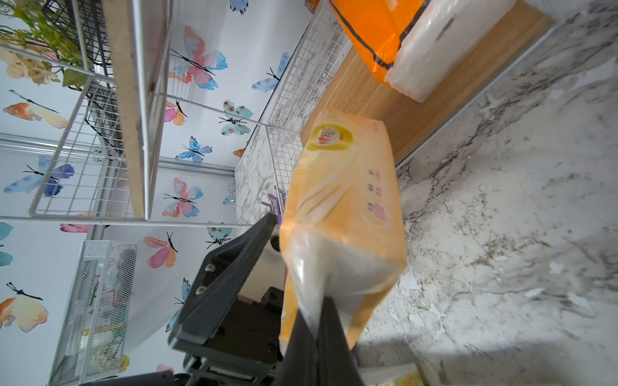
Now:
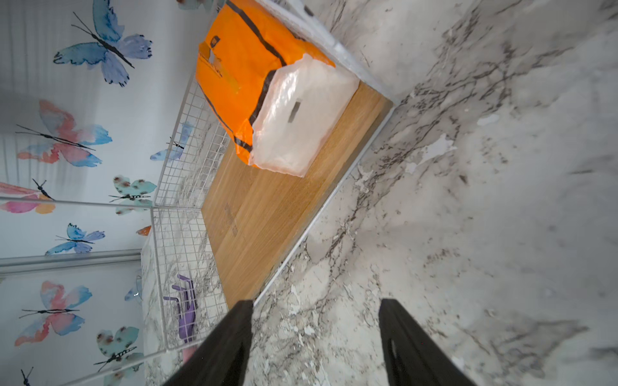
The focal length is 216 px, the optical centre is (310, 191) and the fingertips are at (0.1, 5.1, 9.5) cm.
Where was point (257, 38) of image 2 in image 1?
out of view
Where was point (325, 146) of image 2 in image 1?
[455, 72]
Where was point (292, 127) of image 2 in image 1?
[436, 46]
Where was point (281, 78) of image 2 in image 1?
out of view
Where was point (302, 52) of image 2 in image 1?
out of view
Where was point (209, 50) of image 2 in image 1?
out of view
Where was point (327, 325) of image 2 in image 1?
[419, 232]
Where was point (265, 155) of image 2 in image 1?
[402, 73]
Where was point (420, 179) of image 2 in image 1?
[565, 106]
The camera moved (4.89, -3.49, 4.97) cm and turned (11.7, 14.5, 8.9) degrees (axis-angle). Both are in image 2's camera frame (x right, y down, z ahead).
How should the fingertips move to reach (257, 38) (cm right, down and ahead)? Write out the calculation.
Match in image 1: out of view, so can't triangulate
Depth ≈ 14.6 cm
Right of the camera ≈ -3.6 cm
Down from the camera ≈ -9.7 cm
From the fingertips = (right, down, depth) − fingertips = (-3.6, -9.7, 14.6) − (0.1, 5.1, 9.5) = (-3.7, -14.8, 5.1) cm
If I closed now, would that point be between the fingertips? no
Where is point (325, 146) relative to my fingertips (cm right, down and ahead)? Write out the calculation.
Match in image 1: (455, 72)
Lens distortion: small
With the camera's turn undone = (455, 72) rotated by (-11.7, -14.5, -8.9) degrees = (365, 121)
Shift in x = 365 − 325 = 40 px
Pixels from centre = 365 − 310 = 55 px
Depth = (focal length × move right − pixels from centre × move ahead) ÷ shift = (216 × 4.89 − 55 × 4.97) ÷ 40 = (1056.24 − 273.35) ÷ 40 = 782.89 ÷ 40 = 19.6 cm
Right of the camera ≈ 1.4 cm
Down from the camera ≈ -3.8 cm
From the fingertips = (right, down, depth) − fingertips = (1.4, -3.8, 19.6) − (0.1, 5.1, 9.5) = (1.3, -8.9, 10.1) cm
If I closed now, would that point be between the fingertips? no
